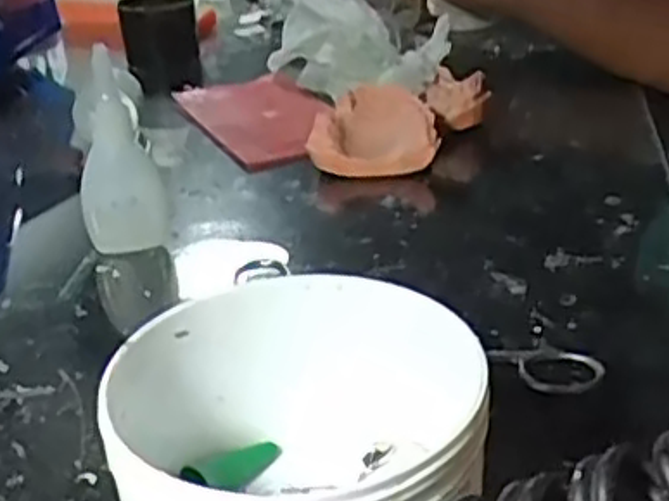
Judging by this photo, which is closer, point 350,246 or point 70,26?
point 350,246

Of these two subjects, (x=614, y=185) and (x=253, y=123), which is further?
(x=253, y=123)

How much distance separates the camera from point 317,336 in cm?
28.0

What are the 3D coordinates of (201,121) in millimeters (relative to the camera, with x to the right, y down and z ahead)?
(-76, -73, 558)

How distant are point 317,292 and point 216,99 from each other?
334 mm

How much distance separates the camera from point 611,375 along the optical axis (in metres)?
0.32

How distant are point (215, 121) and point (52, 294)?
7.56 inches

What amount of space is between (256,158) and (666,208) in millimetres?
209

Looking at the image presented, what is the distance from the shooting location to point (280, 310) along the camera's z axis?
27.8cm

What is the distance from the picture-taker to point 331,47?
1.939ft

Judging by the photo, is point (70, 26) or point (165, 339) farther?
point (70, 26)

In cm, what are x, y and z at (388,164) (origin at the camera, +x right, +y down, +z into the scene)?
(2.6, -4.2, 47.5)

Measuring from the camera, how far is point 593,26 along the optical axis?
24.33 inches

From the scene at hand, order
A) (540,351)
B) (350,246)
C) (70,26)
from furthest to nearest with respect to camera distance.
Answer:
(70,26) > (350,246) > (540,351)

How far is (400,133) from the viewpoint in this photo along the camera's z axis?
48.0cm

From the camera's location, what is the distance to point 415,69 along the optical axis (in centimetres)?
56.1

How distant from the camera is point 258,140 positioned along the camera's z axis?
0.53m

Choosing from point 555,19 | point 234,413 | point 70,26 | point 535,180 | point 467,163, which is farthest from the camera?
point 70,26

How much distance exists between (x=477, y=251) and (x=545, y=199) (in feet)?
0.21

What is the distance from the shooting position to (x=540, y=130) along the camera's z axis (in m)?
0.54

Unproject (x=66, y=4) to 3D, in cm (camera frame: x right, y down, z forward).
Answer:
(-20.4, -18.7, 75.1)

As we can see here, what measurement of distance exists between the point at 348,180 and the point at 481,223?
7.8cm

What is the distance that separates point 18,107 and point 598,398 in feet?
1.42
